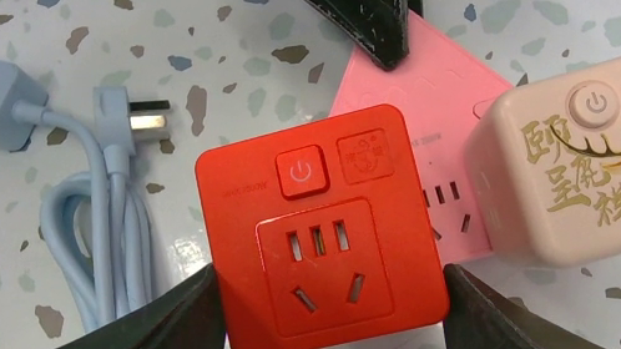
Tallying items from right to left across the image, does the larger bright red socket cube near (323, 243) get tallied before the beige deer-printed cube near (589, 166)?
no

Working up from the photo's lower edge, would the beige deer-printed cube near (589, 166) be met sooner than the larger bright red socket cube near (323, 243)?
no

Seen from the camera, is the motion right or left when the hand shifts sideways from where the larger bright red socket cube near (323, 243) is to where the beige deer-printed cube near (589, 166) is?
right

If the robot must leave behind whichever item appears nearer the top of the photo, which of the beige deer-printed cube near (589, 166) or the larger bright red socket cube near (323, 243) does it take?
the larger bright red socket cube

